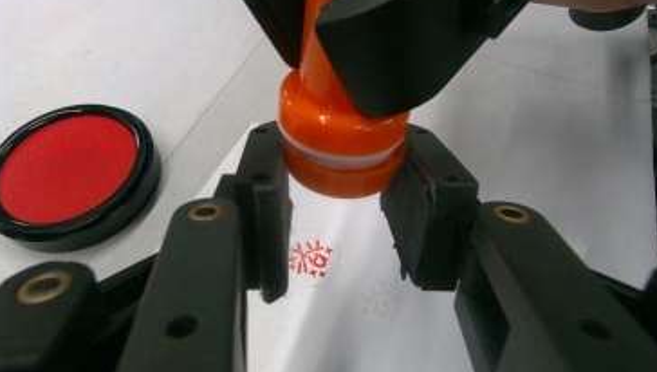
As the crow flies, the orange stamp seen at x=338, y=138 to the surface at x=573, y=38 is 0.215 meters.
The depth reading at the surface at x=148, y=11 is 0.235 meters.
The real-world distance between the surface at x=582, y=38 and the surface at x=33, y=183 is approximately 0.286 meters.
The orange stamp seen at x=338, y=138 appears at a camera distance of 0.080 meters.
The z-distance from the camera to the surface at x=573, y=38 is 0.229 meters.
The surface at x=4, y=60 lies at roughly 0.207 meters from the camera.
